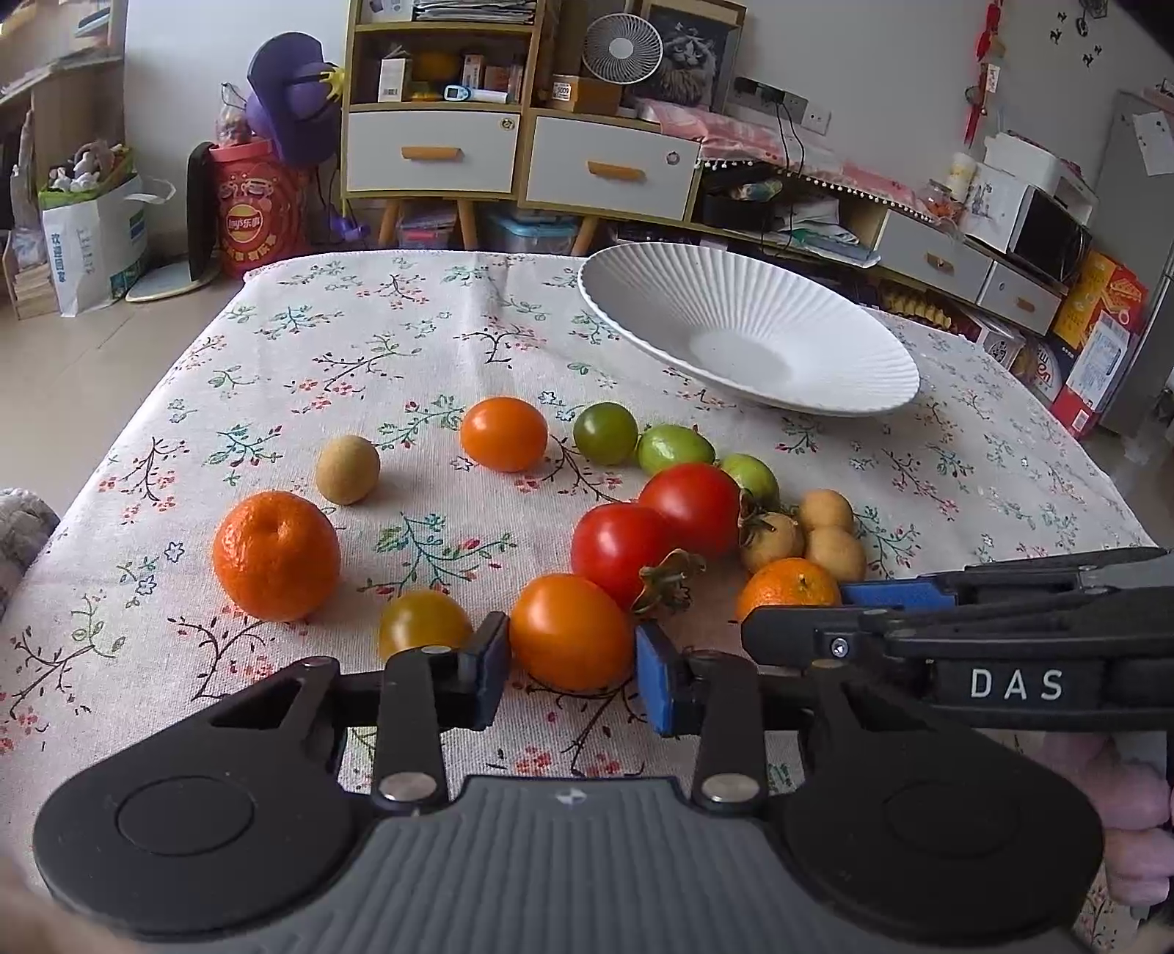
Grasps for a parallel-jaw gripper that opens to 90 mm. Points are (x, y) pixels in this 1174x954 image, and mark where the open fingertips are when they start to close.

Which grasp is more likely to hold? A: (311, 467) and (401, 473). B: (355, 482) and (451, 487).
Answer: A

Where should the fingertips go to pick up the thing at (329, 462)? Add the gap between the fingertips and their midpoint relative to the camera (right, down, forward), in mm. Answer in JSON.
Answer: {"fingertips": [[293, 494], [409, 470]], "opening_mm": 48, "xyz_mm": [-86, -8, 202]}

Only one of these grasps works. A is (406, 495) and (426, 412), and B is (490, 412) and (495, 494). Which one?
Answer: B

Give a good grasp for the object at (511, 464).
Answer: [[429, 473], [557, 420]]

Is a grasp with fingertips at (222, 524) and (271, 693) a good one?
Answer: Yes

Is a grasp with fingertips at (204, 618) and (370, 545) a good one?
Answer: Yes

